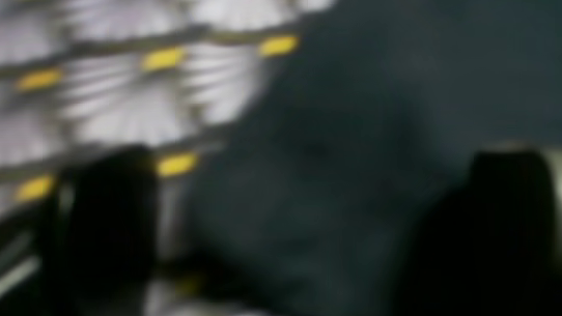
Q: What's the camera depth reading for the spot at pixel [296, 231]?
A: ~11.9 cm.
Q: What distance separates the spot at pixel [168, 225] from the spot at pixel [296, 231]?
A: ~2.7 cm.
Q: The spot at pixel [44, 90] is how far from the camera?
A: ~13.5 cm.
Q: What's the as-the-crow-flies distance from the spot at pixel [278, 276] to the spot at pixel [259, 294]?
A: ~0.5 cm.
